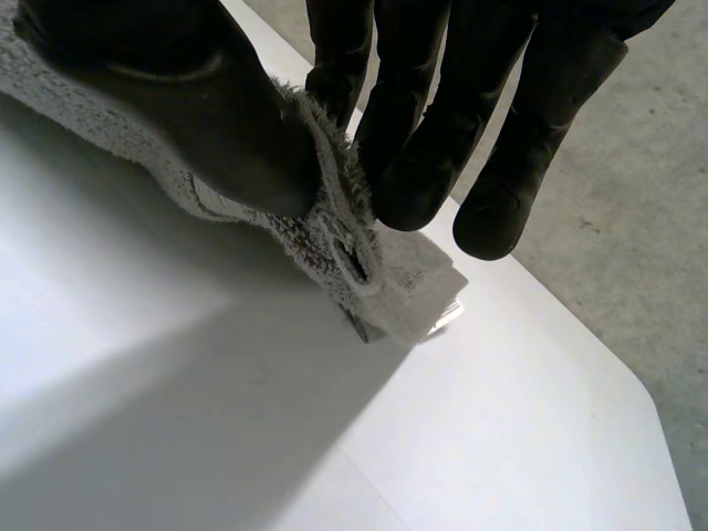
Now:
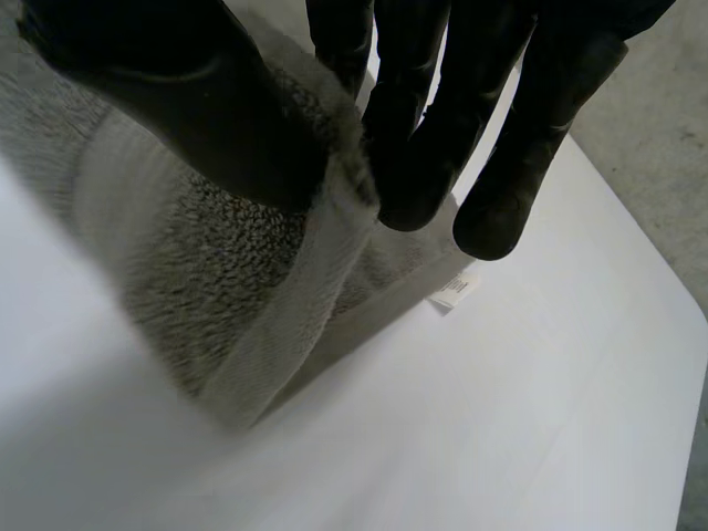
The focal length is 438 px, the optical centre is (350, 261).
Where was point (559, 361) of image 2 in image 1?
[562, 460]
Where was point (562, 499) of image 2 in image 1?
out of view
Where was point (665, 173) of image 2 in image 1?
[574, 256]
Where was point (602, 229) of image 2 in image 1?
[541, 314]
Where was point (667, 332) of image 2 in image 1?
[623, 404]
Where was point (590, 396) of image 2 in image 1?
[599, 493]
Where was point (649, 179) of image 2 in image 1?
[563, 263]
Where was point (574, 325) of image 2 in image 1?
[559, 417]
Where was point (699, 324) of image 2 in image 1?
[639, 390]
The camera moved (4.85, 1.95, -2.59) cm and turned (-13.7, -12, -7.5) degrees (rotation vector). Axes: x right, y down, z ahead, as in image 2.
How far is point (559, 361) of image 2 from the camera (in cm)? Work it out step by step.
Same point in image 1: (562, 460)
Lens distortion: small
With the camera's turn undone = (562, 460) rotated by (13.7, 12, 7.5) degrees = (640, 392)
Parallax in x = 640 - 559 = 81 px
Pixels from centre = 640 - 350 = 290 px
Depth = (focal length * move right - pixels from centre * move ahead) / parallax = (438 * 4.85 - 290 * (-2.59)) / 81 = (2124.3 - (-751.1)) / 81 = 2875.4 / 81 = 35.5 cm
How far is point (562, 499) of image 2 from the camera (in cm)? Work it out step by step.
Same point in image 1: out of view, so can't triangulate
Depth ~ 28.7 cm
